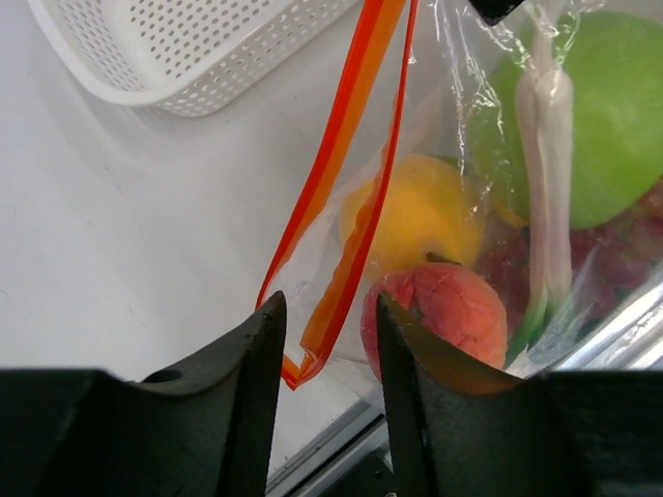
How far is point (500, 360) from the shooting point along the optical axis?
168mm

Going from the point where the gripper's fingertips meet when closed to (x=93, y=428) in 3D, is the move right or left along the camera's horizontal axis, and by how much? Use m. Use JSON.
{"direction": "left", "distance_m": 0.022}

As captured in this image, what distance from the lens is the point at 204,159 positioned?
1.251 feet

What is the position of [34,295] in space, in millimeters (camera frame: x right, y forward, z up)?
(-304, 405, -44)

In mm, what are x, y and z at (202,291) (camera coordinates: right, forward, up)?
(-122, 371, -36)

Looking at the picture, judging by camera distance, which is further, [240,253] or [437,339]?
[240,253]

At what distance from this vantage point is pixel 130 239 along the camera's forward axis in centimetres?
39.0

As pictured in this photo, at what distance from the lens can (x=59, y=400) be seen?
0.034 meters

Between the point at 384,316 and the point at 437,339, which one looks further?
the point at 384,316

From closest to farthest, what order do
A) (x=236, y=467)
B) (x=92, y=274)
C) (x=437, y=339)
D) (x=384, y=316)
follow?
1. (x=236, y=467)
2. (x=437, y=339)
3. (x=384, y=316)
4. (x=92, y=274)

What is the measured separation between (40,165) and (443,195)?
16.74 inches

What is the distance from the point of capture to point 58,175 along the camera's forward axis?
41.2 cm

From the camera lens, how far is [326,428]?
338mm

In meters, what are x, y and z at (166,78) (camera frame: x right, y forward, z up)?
(-0.165, 0.392, 0.170)

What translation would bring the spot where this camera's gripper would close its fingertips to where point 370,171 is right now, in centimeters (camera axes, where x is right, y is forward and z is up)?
(3.2, 19.8, 8.7)

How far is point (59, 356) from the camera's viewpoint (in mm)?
394

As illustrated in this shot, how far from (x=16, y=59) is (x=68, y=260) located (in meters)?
0.232

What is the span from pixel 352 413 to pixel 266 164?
0.230m

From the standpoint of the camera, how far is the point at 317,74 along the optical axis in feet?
1.202

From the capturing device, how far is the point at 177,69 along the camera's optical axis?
39.1 centimetres

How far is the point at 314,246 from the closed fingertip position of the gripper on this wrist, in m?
0.204

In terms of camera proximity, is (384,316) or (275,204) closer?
(384,316)

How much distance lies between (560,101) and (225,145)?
32.3 cm

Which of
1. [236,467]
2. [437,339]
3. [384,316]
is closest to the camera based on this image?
[236,467]

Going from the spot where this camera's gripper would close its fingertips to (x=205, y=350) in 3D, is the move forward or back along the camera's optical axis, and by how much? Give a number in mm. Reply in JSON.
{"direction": "back", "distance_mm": 56}

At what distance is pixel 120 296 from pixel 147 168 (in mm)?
127

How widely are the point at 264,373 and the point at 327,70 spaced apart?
1.062 feet
